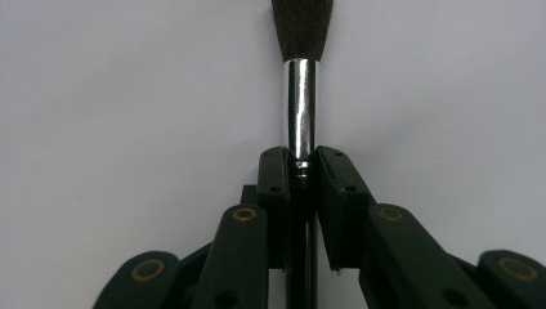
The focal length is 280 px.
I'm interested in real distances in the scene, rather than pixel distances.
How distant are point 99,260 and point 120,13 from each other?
0.101m

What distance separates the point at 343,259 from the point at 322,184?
0.071ft

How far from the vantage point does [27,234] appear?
0.112 metres

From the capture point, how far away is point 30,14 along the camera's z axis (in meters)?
0.115

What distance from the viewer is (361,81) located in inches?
4.43

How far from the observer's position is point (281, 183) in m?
0.074

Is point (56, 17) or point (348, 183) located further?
point (56, 17)

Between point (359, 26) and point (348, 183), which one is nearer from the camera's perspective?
point (348, 183)

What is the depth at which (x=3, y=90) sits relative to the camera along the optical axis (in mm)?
114

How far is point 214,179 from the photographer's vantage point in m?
0.112

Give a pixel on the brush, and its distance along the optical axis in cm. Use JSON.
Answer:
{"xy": [299, 97], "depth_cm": 8.6}

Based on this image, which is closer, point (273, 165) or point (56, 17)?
point (273, 165)

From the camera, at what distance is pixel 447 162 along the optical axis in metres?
0.111

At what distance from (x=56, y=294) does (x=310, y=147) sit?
11.7 centimetres

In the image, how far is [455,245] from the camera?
0.360 ft

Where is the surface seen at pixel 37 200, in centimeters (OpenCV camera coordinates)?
(-9.6, 1.8, 11.2)

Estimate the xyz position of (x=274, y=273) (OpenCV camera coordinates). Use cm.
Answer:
(0.0, 4.0, 9.4)

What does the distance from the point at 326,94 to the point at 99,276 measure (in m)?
0.117
